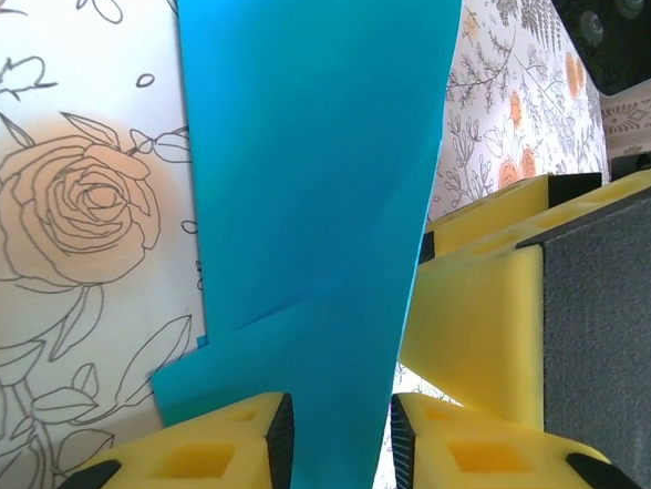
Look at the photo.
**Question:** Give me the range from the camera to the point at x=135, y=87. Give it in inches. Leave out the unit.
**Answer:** 3.3

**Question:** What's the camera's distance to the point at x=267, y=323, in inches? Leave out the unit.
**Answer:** 3.5

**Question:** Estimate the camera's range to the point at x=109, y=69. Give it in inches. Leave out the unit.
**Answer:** 3.2

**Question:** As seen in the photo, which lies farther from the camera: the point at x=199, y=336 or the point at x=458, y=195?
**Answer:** point at x=458, y=195

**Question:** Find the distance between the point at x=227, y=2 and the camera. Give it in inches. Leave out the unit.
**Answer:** 3.6

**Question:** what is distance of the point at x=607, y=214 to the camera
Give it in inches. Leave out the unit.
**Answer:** 2.7

